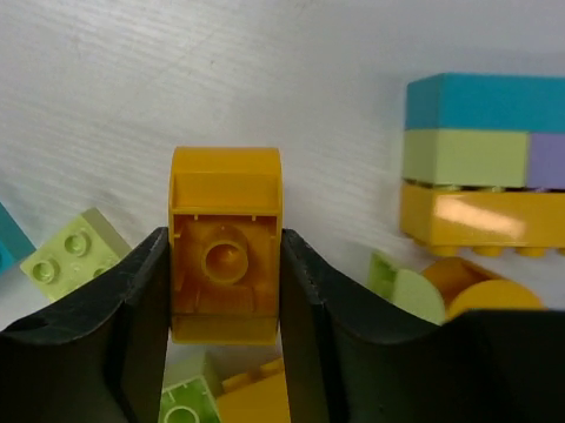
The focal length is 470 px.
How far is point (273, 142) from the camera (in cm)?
18.6
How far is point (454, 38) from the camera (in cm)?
18.2
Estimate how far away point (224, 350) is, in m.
0.193
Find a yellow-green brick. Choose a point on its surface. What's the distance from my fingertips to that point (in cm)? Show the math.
Where the fingertips would meet: at (224, 239), depth ≈ 14.9 cm
Yellow-green brick: at (444, 158), depth ≈ 15.6 cm
Forward = object depth − fingertip depth = 15.6 − 14.9 = 0.7 cm
Right of the fingertips ≈ 7.4 cm
Down from the fingertips ≈ -2.6 cm
Total distance = √(forward² + right² + down²) = √(0.7² + 7.4² + (-2.6)²) = 7.9 cm
